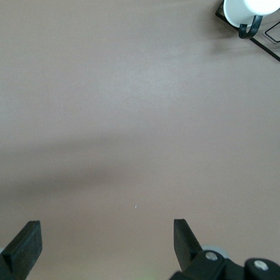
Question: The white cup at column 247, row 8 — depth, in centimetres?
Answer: Around 45 centimetres

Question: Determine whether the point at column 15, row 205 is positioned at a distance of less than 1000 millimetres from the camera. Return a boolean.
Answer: True

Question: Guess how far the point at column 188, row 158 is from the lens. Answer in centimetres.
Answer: Around 63 centimetres

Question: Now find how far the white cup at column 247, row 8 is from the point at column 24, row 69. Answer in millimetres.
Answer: Around 517 millimetres

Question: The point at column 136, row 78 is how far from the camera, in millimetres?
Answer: Around 584 millimetres

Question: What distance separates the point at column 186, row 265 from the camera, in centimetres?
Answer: Around 12 centimetres

